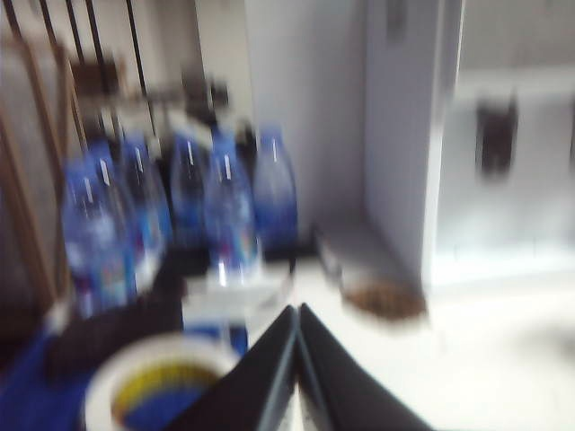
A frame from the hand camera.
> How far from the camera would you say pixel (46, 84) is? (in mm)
around 1820 mm
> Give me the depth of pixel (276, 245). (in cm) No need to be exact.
around 58 cm
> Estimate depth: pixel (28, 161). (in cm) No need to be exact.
around 165 cm
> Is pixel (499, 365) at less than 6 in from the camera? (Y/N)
N
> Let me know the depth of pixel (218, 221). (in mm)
around 526 mm
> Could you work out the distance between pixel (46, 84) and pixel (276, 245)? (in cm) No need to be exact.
around 176 cm
